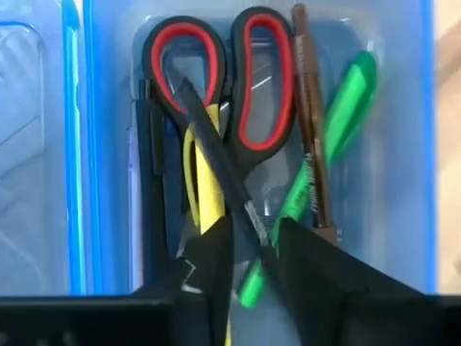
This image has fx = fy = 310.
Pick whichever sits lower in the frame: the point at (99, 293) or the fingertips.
The point at (99, 293) is lower in the frame.
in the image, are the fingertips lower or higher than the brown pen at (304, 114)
The fingertips are lower in the image.
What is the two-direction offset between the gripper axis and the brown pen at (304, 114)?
The alignment correction needed for the brown pen at (304, 114) in the tool frame is 0.026 m right and 0.032 m up.
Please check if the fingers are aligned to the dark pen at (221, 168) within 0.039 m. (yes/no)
Yes
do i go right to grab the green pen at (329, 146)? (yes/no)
Yes
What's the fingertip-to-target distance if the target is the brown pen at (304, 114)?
From the end effector fingertips to the brown pen at (304, 114) it is 0.067 m.
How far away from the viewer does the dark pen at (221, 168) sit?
Measured from the camera, the dark pen at (221, 168) is 0.138 m away.
